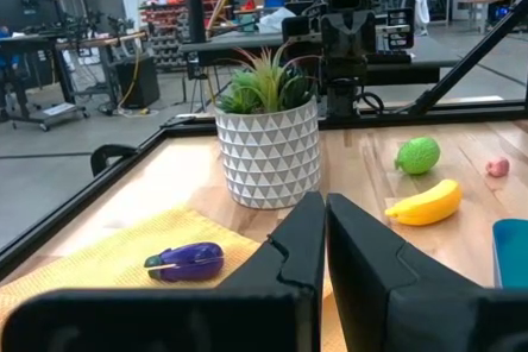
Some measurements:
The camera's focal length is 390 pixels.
Which half of the frame is the better place to drop a tool that must not touch the yellow banana, left or right?
A) left
B) right
Answer: A) left
Moving the yellow banana away from the photo's centre by pushing: which side is the pusher on, left or right?
A) left
B) right
Answer: A) left
